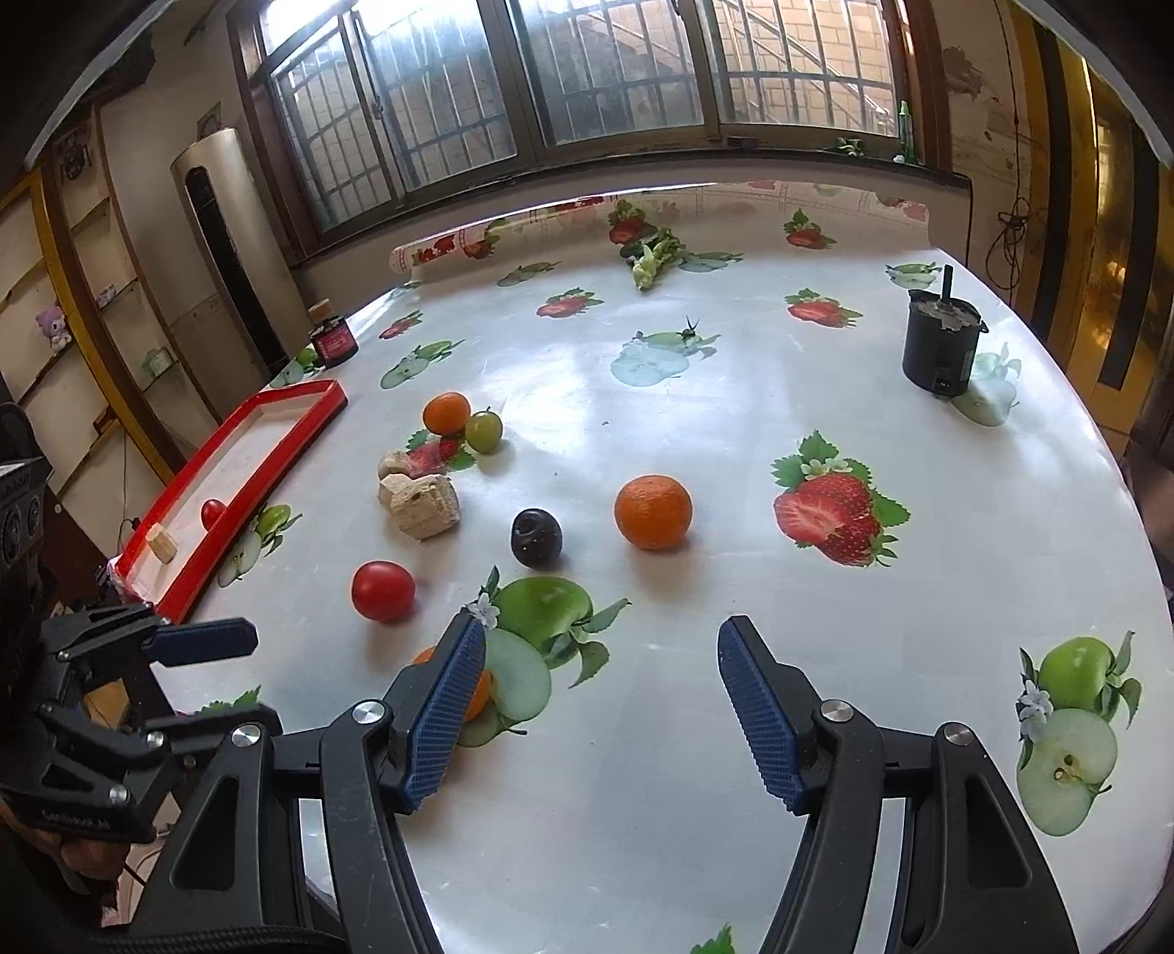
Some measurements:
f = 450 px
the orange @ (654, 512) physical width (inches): 1.4
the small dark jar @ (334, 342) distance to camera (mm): 504
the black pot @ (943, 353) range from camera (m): 0.229
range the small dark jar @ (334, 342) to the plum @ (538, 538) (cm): 50.0
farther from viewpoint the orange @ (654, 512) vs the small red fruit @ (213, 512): small red fruit
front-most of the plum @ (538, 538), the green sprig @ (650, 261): plum
